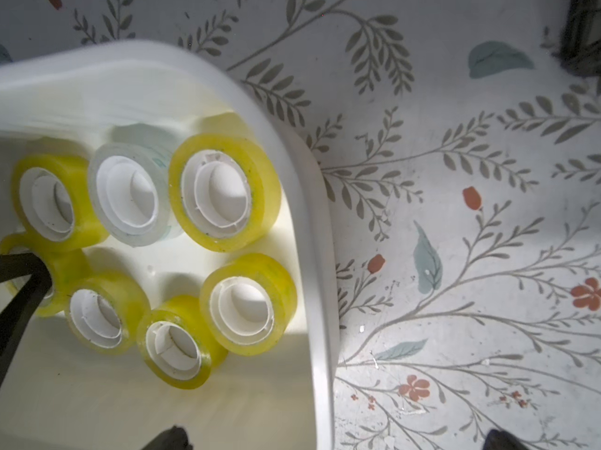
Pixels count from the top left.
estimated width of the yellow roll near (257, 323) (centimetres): 5
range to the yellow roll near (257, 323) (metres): 0.17
